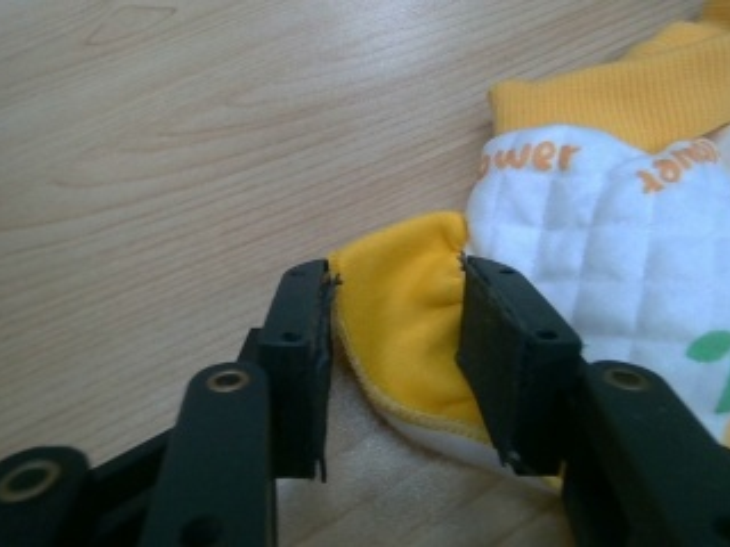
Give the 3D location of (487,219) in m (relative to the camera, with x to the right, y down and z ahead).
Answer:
(0.024, -0.011, 0.099)

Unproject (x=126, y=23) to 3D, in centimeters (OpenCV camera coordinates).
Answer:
(-8.0, -8.4, 16.3)

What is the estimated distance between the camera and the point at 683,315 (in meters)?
0.089

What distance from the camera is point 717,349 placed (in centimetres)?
8.8

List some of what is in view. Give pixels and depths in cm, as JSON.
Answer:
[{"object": "yellow sleeve", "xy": [400, 327], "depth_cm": 9.6}]

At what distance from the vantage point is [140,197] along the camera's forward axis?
133mm

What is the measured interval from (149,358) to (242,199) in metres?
0.047

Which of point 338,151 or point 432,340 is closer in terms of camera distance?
point 432,340

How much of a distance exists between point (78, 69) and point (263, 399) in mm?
145

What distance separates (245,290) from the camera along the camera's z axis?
0.121 metres

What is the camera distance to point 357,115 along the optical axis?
0.474 ft

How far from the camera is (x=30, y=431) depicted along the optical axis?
106 mm

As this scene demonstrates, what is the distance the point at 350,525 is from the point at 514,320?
0.056m

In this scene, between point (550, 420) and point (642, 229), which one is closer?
point (550, 420)

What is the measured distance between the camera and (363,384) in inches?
3.79

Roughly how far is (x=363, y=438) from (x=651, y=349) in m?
0.058

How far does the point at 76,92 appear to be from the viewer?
150 millimetres

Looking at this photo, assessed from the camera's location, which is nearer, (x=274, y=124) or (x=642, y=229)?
(x=642, y=229)
